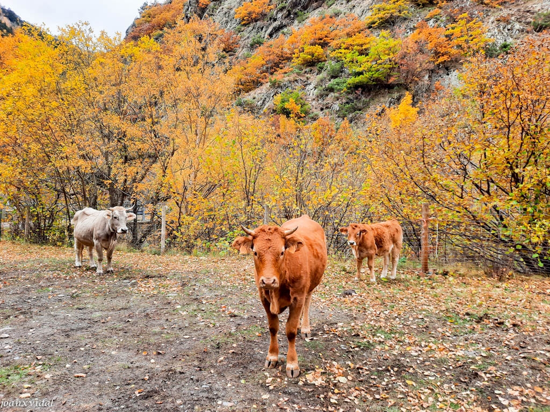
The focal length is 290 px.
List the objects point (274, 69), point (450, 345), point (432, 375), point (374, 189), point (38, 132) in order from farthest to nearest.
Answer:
point (274, 69), point (38, 132), point (374, 189), point (450, 345), point (432, 375)

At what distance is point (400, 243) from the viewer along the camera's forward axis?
353 inches

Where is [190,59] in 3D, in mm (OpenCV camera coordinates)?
(-4319, -7500, 14703)

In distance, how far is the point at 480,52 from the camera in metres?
8.77

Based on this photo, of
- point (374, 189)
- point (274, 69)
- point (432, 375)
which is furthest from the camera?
point (274, 69)

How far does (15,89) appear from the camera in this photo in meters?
13.2

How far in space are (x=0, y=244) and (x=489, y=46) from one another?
47632 millimetres

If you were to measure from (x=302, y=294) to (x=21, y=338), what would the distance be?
4.28 m

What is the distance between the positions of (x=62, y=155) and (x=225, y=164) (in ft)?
26.2

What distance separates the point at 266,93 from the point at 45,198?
1447 inches

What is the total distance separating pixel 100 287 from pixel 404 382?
7.12 metres

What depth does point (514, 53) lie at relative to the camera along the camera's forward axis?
7.95 metres

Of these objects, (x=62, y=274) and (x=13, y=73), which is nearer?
(x=62, y=274)

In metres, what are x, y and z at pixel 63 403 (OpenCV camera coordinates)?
(-2.11, 1.97, 2.88)

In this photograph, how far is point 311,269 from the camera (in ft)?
13.5

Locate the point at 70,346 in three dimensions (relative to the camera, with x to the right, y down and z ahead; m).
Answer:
(-2.91, 2.01, 4.10)

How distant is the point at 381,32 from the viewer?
141 ft

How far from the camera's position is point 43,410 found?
276cm

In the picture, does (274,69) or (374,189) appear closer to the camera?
(374,189)

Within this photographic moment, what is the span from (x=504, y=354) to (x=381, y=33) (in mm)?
47350

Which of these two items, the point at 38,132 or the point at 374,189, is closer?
the point at 374,189

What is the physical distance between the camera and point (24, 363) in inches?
141

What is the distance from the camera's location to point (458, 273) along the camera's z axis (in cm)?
873
